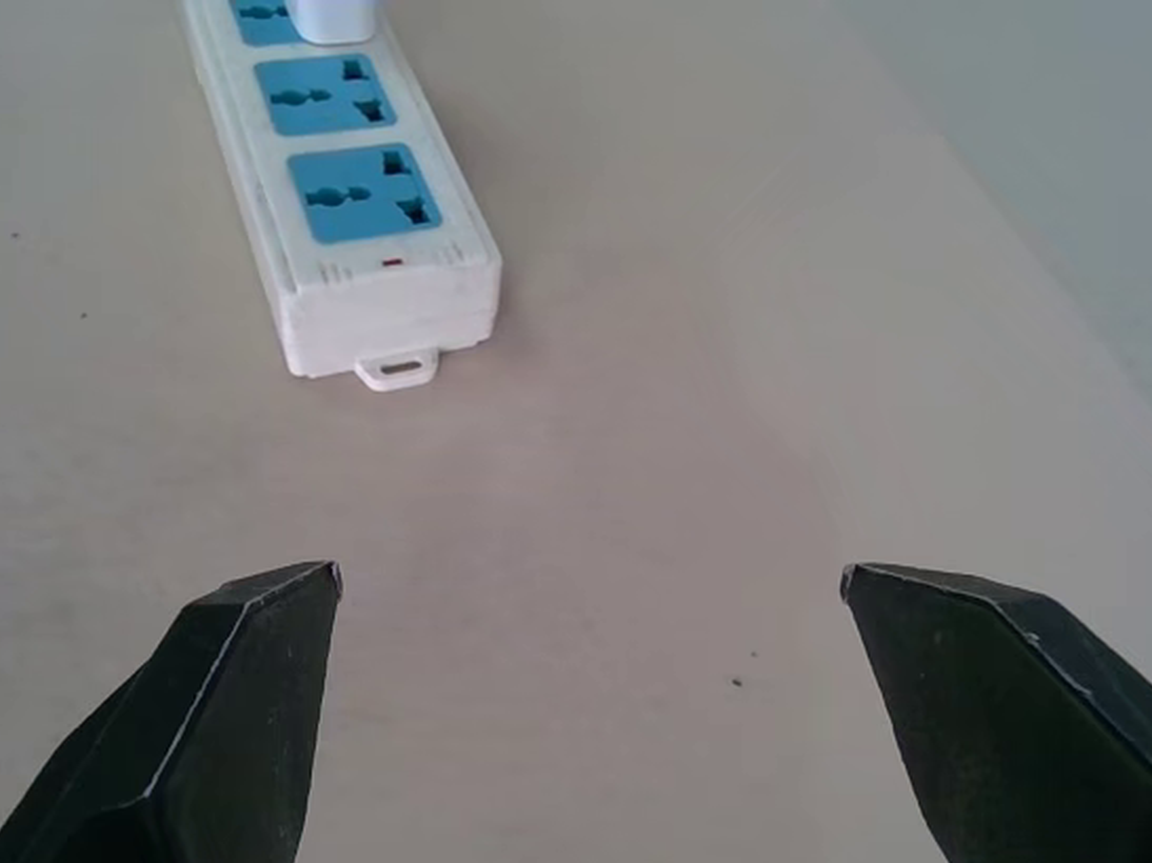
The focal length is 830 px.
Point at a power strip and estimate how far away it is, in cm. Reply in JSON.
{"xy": [378, 257], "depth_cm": 20.5}
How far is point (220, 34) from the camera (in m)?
0.236
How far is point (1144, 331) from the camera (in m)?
0.299
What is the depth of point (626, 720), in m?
0.191
